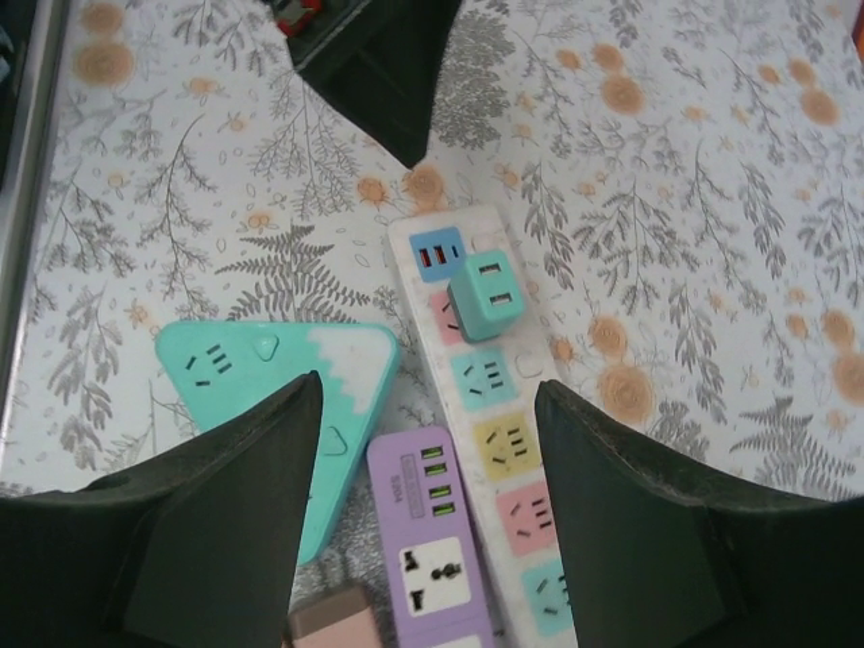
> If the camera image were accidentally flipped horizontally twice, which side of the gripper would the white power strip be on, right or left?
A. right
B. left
A. right
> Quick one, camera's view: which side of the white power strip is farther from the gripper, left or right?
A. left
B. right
B. right
